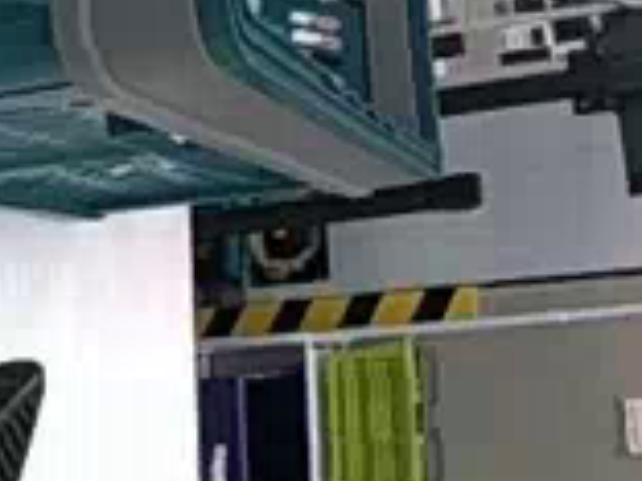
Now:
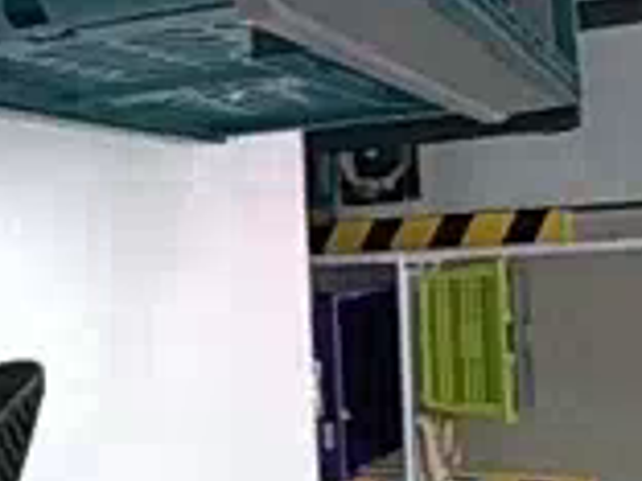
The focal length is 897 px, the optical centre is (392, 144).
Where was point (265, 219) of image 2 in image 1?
[144, 294]
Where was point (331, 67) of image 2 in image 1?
[187, 146]
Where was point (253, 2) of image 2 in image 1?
[89, 83]
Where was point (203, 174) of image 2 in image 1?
[79, 250]
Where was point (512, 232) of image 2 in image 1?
[421, 310]
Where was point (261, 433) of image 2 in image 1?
out of view
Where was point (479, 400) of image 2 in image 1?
out of view
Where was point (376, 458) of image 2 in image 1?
out of view
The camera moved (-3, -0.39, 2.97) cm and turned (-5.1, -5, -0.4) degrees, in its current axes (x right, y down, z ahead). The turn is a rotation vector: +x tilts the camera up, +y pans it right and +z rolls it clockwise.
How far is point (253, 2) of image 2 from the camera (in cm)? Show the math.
Match in image 1: (89, 83)
Lens distortion: small
Without the rotation = (89, 83) rotated by (5.1, 5, 0.4) degrees = (172, 3)
Disparity in x = 172 - 253 = -81 px
Pixels from centre = 172 - 392 = -220 px
Depth = (focal length * move right - pixels from centre * move ahead) / disparity = (897 * (-3) - (-220) * 2.97) / (-81) = (-2691 - (-653.4)) / (-81) = -2037.6 / (-81) = 25.2 cm
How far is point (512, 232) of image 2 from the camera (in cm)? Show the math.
Match in image 1: (421, 310)
Lens distortion: small
Without the rotation = (421, 310) rotated by (5.1, 5, 0.4) degrees = (498, 230)
Disparity in x = 498 - 512 = -14 px
Pixels from centre = 498 - 392 = 106 px
Depth = (focal length * move right - pixels from centre * move ahead) / disparity = (897 * (-3) - 106 * 2.97) / (-14) = (-2691 - 314.82) / (-14) = -3005.82 / (-14) = 214.7 cm
